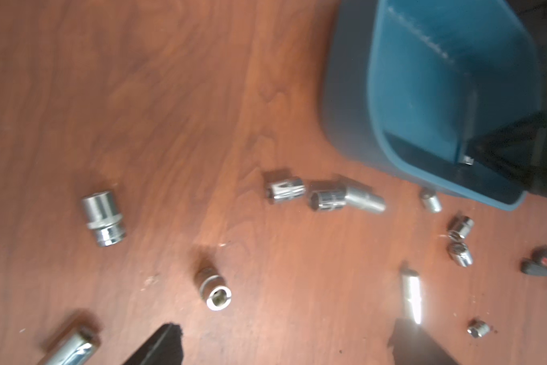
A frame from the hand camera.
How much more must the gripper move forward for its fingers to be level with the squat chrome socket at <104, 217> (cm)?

5.3cm.

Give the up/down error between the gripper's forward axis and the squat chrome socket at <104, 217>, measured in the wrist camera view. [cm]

0.5cm up.

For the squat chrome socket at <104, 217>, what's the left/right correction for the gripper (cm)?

9.7cm left.

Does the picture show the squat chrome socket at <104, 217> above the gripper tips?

Yes.

